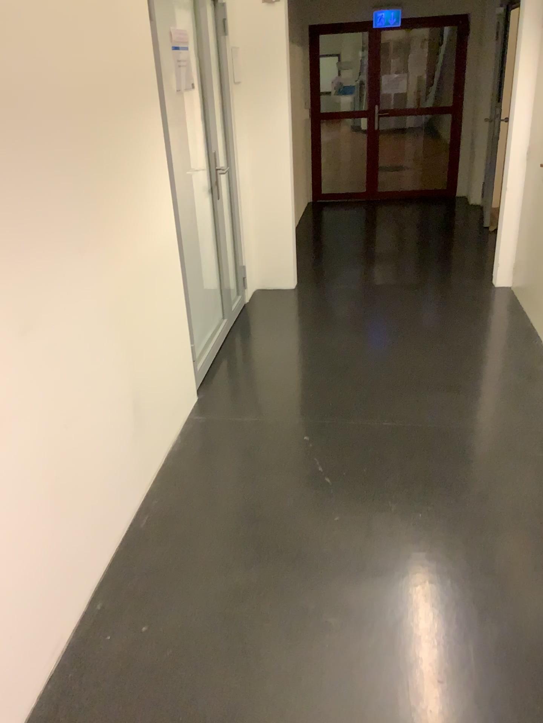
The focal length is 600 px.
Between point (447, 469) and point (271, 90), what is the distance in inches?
115

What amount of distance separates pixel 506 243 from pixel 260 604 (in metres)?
3.31

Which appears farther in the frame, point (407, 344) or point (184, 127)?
point (407, 344)

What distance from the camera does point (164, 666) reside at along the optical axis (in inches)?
68.9

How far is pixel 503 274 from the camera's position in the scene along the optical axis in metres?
4.38

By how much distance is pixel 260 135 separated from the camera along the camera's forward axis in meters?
4.25

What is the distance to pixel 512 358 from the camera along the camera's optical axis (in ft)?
11.2

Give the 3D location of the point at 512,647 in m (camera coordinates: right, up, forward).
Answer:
(0.70, -0.85, 1.74)

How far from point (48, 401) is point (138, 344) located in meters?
0.75

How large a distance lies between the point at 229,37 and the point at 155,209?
2.08 m

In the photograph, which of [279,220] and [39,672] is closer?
[39,672]

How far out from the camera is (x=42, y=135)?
1.66 m

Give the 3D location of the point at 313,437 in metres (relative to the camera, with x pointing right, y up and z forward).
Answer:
(0.20, -0.39, 2.80)

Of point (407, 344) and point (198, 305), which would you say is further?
point (407, 344)

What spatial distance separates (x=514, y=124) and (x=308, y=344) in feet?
6.64

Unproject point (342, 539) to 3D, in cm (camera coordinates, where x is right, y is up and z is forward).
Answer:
(26, -67, 218)

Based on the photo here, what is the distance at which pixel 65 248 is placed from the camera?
180cm

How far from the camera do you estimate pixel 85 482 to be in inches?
77.3

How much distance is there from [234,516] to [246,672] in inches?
26.4

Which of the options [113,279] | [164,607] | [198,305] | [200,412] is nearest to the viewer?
[164,607]

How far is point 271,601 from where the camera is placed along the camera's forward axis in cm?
194

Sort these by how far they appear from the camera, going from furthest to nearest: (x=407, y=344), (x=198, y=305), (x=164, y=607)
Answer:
(x=407, y=344) → (x=198, y=305) → (x=164, y=607)

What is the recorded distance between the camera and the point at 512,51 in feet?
13.1
